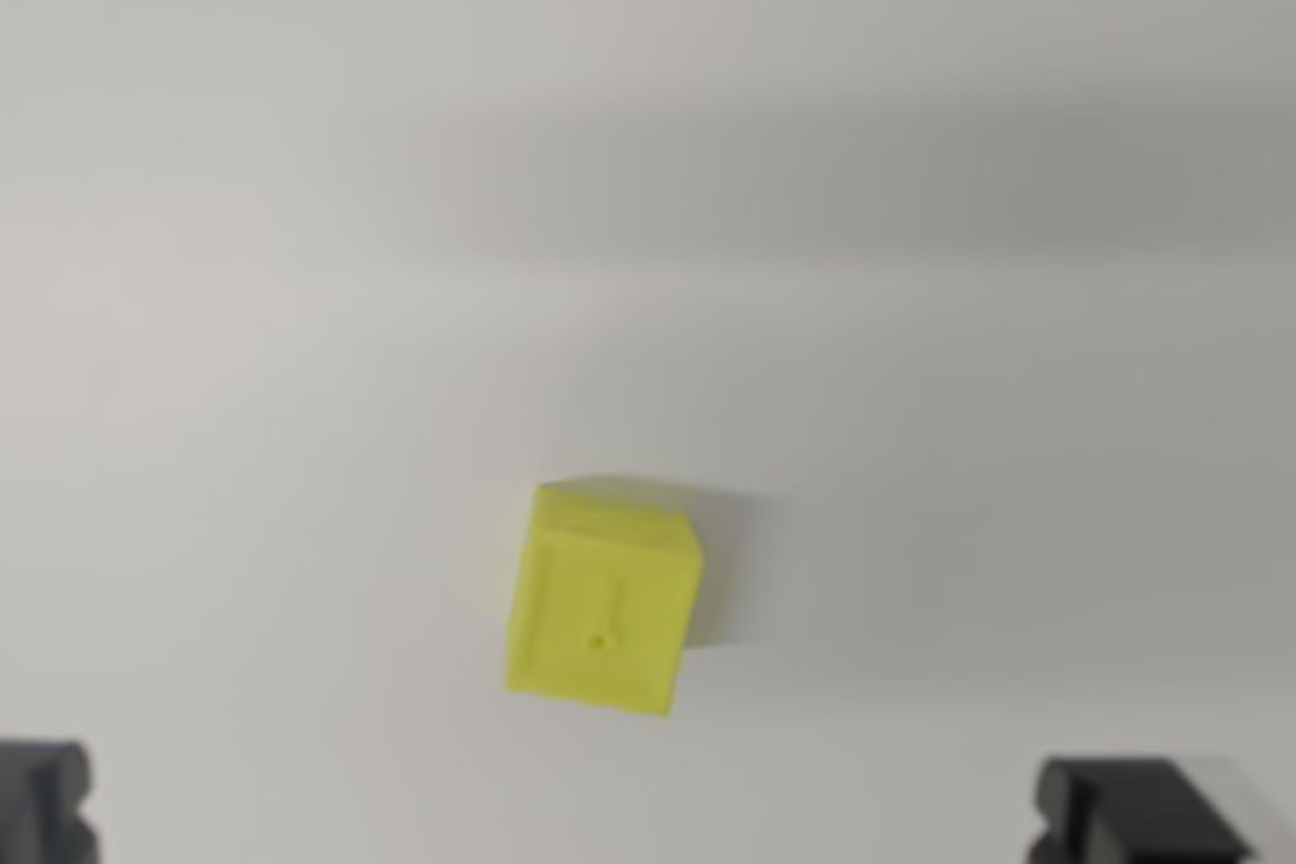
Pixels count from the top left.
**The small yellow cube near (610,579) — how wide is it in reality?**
~5.4 cm

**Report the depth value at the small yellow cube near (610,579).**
~36.9 cm

